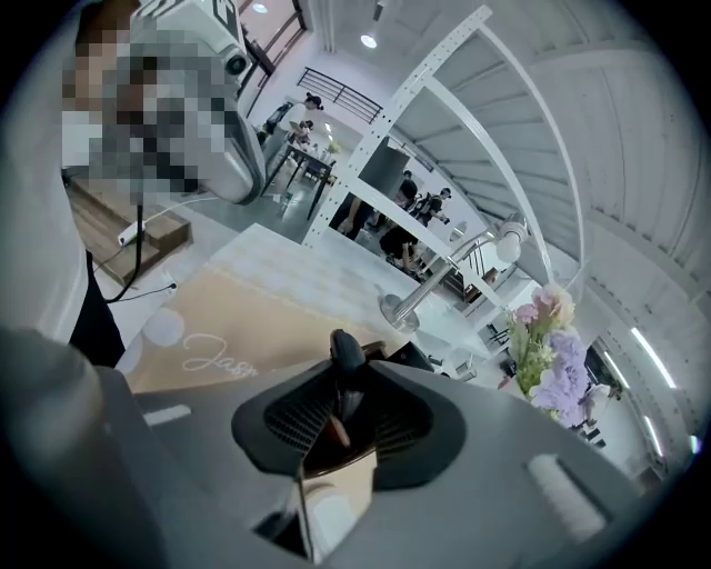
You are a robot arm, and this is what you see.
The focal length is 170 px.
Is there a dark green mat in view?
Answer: no
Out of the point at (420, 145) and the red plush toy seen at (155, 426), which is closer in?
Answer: no red plush toy in this image
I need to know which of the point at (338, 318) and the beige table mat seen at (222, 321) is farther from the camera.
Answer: the point at (338, 318)
